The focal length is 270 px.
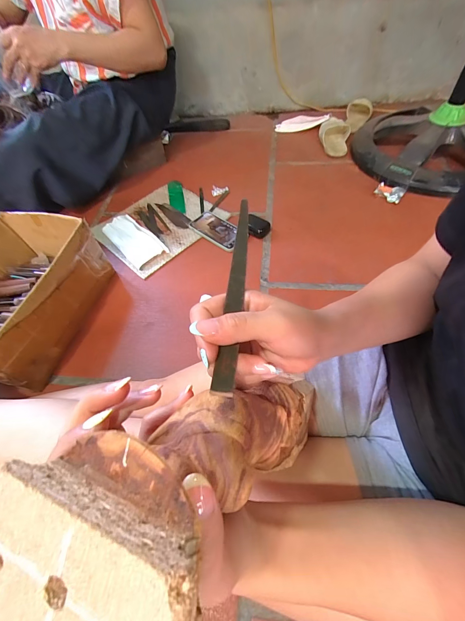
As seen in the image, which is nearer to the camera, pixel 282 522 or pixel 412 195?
pixel 282 522

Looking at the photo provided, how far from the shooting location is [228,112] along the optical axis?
1110 mm

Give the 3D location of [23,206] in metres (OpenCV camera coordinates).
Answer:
(-0.584, -0.292, 0.762)

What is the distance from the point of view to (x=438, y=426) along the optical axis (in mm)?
265

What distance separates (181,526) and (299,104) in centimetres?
140.3

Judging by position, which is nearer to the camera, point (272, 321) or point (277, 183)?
point (272, 321)

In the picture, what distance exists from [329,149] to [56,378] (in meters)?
1.038

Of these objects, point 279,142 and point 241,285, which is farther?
point 279,142

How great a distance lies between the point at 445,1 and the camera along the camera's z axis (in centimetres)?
95.7

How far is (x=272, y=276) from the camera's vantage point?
2.059 ft

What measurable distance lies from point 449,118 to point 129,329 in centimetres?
107.1

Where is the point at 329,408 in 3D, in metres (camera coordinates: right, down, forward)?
(0.124, 0.125, 0.347)

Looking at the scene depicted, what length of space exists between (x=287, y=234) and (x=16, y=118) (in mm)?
804

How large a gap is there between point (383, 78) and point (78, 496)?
1.518 m

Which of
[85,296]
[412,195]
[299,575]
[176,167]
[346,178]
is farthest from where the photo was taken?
[176,167]

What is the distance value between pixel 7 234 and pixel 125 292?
30.7 cm

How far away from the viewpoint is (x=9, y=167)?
0.669m

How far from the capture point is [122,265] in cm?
69.7

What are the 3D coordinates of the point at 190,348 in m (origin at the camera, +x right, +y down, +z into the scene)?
(-0.085, 0.076, 0.554)

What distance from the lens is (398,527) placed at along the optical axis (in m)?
0.202

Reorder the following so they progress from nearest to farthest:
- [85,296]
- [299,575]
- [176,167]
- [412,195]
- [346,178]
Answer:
[299,575] < [85,296] < [412,195] < [346,178] < [176,167]

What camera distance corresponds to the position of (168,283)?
651mm

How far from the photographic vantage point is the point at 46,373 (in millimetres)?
524
